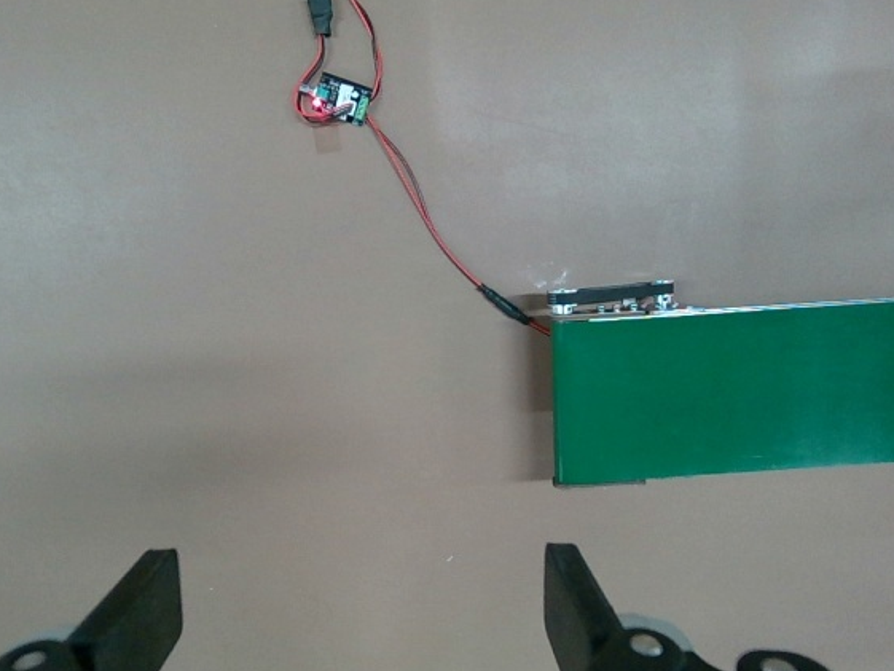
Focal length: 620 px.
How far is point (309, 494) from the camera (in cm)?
62.7
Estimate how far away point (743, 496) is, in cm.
63.3
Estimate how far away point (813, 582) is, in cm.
64.7
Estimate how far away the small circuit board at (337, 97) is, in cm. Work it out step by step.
True size ≈ 5.0 cm
Opposite edges: (316, 90), (367, 108)
Apparent size = sqrt((367 - 316)^2 + (108 - 90)^2) = 54 px
Distance = focal length * true size / apparent size = 620 * 5.0 / 54 = 57.4 cm
